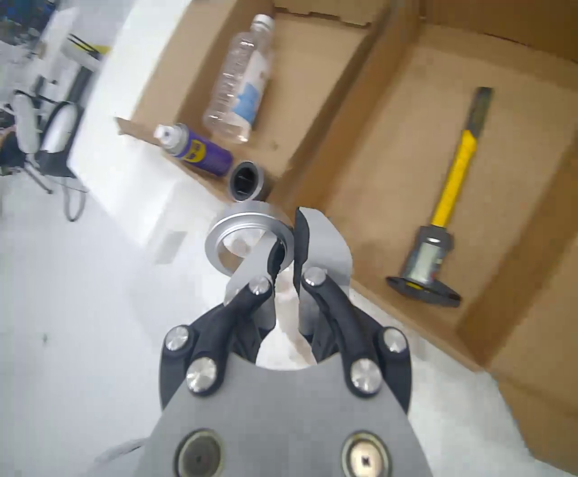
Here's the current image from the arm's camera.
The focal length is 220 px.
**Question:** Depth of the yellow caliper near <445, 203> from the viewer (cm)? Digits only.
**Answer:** 21.7

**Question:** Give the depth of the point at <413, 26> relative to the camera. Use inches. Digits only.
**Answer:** 9.1

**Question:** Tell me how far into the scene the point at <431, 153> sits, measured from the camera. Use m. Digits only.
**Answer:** 0.233

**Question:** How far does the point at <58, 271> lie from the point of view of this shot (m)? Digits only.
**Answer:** 2.018

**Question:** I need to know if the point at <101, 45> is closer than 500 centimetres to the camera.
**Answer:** Yes

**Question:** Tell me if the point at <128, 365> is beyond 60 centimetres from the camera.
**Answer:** Yes

